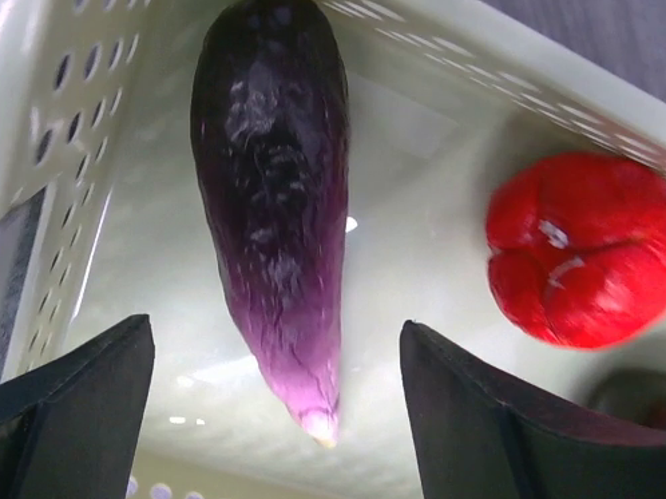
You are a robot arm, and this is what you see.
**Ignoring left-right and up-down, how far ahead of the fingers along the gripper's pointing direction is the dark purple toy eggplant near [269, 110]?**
0.024 m

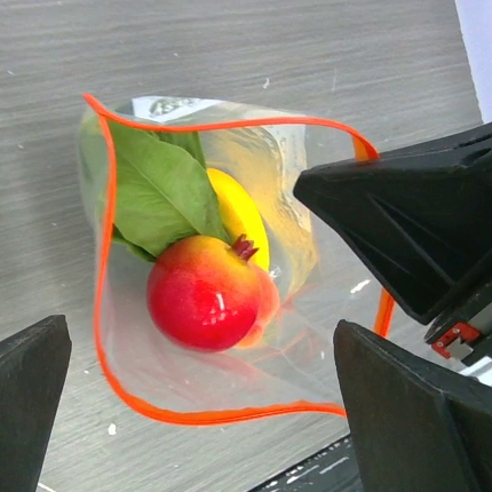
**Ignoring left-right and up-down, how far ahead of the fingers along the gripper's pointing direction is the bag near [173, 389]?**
0.101 m

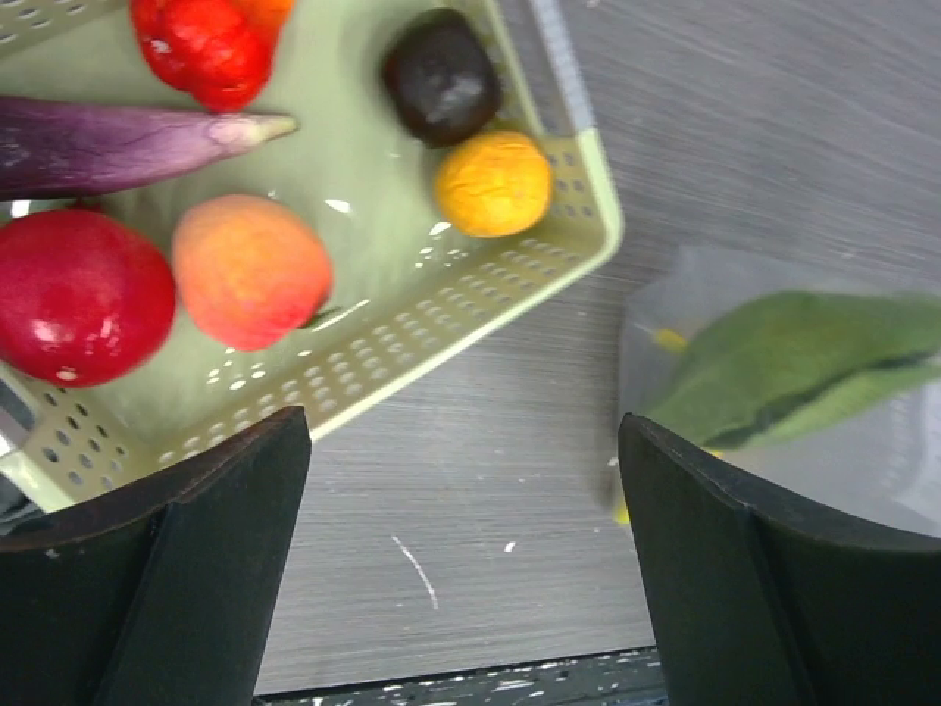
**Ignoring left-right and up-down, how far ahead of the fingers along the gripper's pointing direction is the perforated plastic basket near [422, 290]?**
0.173 m

